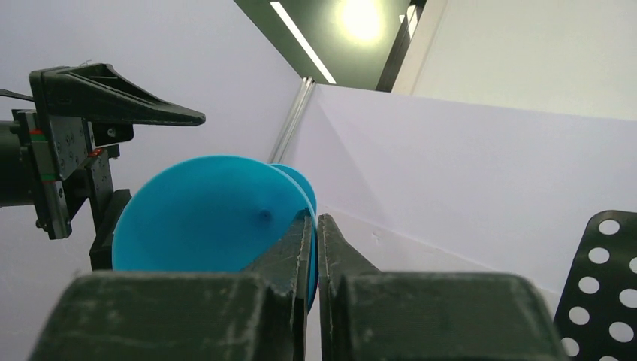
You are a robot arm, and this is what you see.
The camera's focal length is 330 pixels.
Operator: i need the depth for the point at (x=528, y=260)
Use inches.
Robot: 24.1 in or so.
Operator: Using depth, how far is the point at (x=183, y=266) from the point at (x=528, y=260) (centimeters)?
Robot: Close to 66.3 cm.
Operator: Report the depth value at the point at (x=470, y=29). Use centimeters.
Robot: It's about 93.8 cm away.
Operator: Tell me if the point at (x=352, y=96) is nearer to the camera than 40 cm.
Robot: no
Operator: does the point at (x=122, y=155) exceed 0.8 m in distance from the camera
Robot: no
